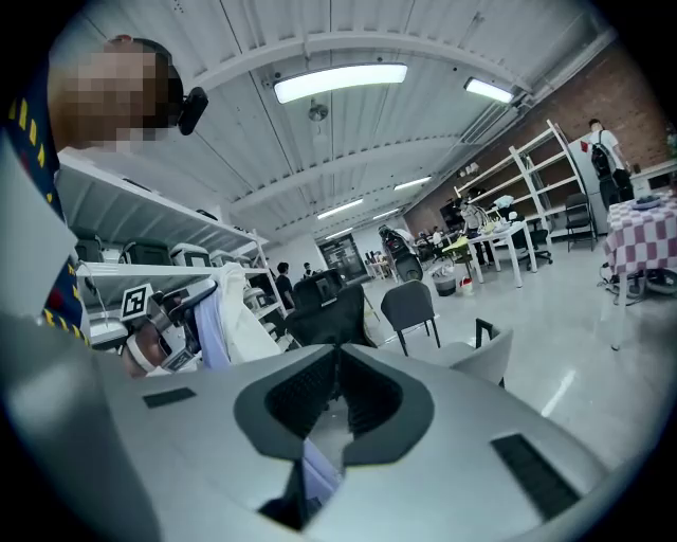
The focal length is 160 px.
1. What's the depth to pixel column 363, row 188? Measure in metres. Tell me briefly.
The camera depth at pixel column 363, row 188 is 4.17 metres.
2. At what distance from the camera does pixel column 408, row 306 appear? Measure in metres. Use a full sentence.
In this image, the depth of pixel column 408, row 306 is roughly 1.27 metres.
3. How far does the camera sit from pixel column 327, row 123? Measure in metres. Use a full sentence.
In this image, the depth of pixel column 327, row 123 is roughly 1.71 metres.
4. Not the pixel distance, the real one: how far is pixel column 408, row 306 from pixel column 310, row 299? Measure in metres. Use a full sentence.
The direct distance between pixel column 408, row 306 and pixel column 310, row 299 works out to 0.86 metres.
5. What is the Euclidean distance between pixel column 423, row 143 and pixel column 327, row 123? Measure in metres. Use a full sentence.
Pixel column 423, row 143 and pixel column 327, row 123 sit about 2.26 metres from each other.
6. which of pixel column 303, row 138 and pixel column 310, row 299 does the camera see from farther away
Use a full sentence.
As for pixel column 303, row 138 and pixel column 310, row 299, the farther away is pixel column 303, row 138.
